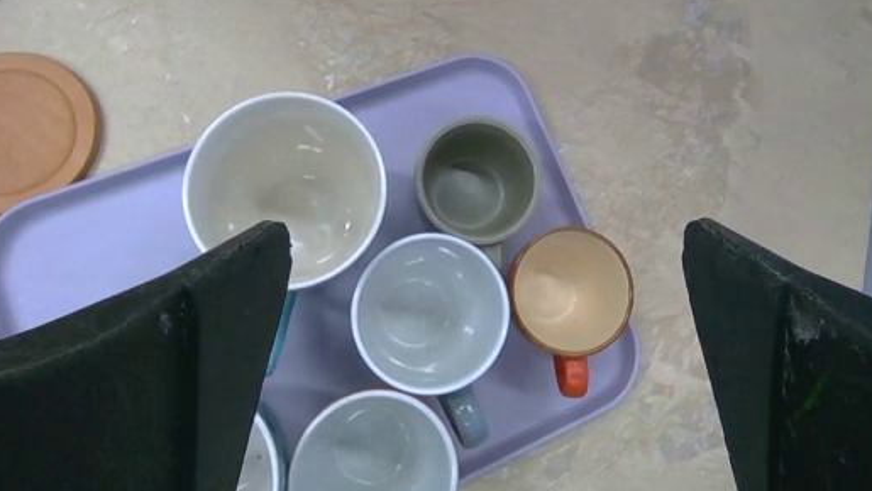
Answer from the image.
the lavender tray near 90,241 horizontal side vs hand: left
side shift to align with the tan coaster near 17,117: left by 25.3 centimetres
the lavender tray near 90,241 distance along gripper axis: 10.5 centimetres
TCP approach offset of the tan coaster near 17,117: 15.9 centimetres
